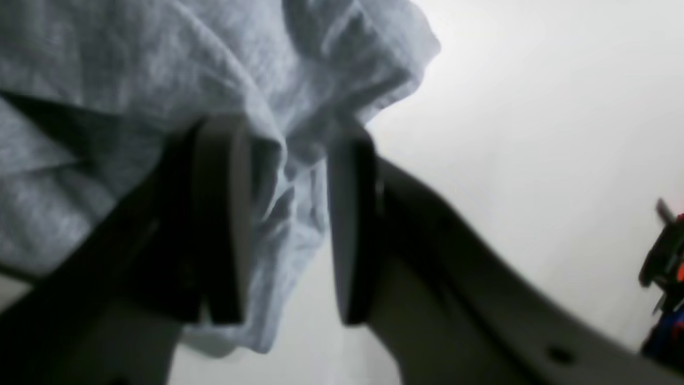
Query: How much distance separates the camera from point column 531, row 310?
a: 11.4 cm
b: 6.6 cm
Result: b
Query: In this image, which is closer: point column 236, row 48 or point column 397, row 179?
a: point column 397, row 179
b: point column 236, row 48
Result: a
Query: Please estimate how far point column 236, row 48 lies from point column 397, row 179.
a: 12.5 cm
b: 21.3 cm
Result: a
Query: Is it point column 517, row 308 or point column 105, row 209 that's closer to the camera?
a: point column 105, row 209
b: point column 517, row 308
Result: b
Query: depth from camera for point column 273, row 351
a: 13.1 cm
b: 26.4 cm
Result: b
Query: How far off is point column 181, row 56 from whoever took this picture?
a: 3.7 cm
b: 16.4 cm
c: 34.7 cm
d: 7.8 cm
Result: b
